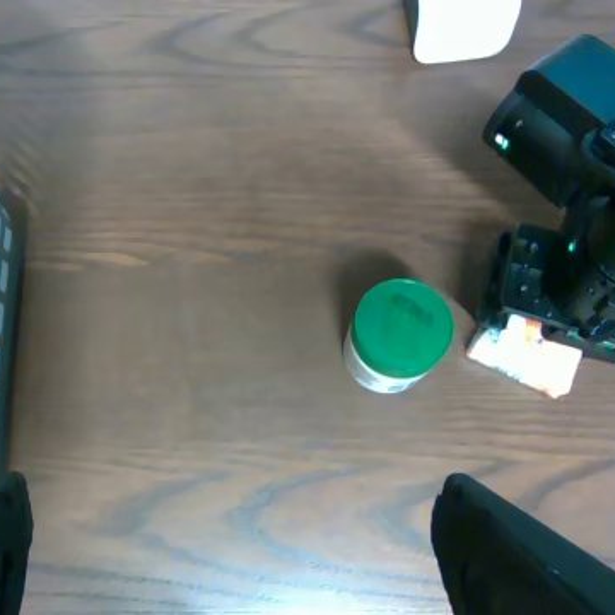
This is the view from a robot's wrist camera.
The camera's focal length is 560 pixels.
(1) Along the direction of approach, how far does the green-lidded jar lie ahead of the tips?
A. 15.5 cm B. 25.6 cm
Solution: B.
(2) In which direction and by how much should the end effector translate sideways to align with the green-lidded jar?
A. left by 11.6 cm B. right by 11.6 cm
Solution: B.
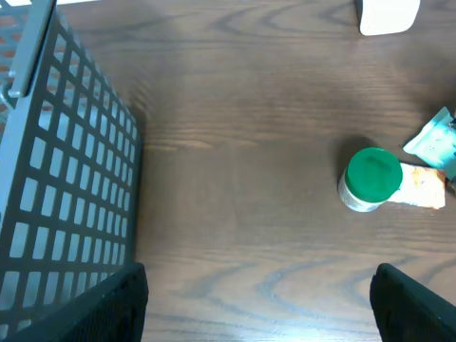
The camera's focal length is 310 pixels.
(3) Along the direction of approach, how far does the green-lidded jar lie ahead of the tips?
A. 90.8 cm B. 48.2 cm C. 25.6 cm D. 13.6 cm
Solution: C.
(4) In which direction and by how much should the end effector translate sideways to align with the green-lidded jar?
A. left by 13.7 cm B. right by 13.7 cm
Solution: B.
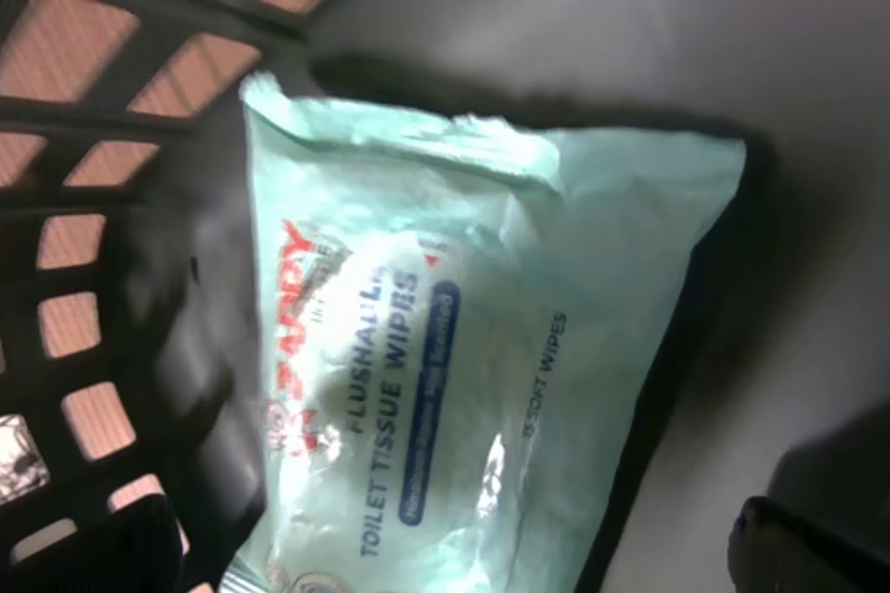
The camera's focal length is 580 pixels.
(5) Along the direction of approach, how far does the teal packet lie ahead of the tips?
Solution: 1.6 cm
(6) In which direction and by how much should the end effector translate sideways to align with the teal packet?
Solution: right by 0.5 cm
